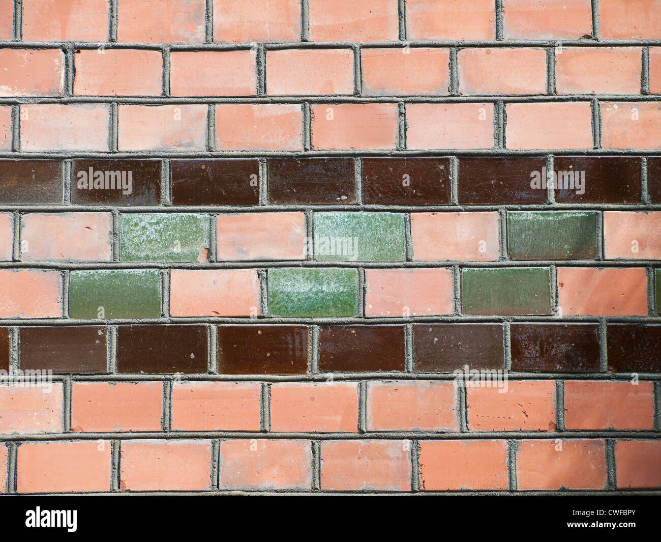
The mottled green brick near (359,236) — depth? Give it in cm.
66.2cm
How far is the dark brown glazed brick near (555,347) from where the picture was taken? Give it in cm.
66.2cm
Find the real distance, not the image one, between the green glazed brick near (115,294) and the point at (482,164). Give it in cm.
51.1cm
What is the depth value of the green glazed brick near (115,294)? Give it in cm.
66.0cm
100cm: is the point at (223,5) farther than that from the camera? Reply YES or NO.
NO
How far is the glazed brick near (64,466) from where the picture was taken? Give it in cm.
66.3cm
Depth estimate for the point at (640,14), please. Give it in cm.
66.3cm
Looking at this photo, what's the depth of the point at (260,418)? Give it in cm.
66.3cm
